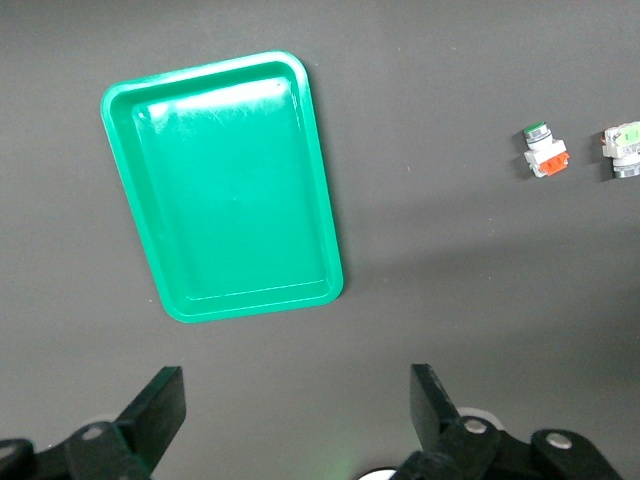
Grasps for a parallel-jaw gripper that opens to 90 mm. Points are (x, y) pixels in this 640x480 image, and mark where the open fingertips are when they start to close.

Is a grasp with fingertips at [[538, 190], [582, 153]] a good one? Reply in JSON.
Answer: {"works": false, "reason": "slips"}

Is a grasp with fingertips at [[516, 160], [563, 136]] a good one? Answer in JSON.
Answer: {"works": true}

